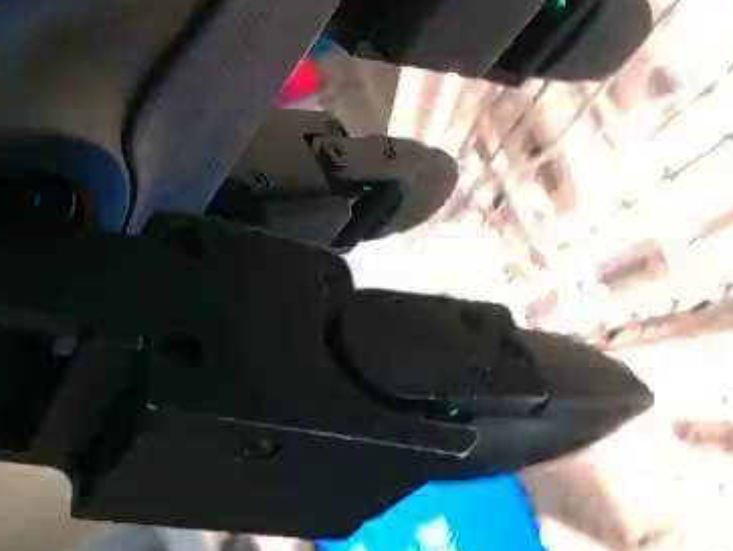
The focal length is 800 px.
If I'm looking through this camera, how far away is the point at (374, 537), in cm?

about 116.2 cm

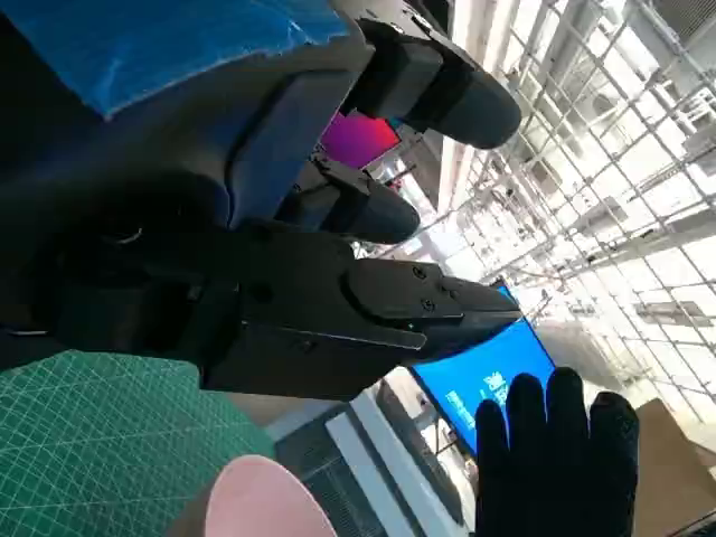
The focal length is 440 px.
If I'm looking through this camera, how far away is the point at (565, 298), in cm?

about 476.8 cm

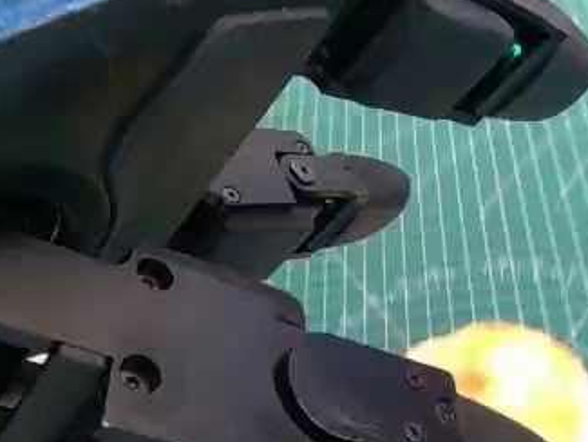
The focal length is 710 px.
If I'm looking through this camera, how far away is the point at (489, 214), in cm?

about 33.5 cm

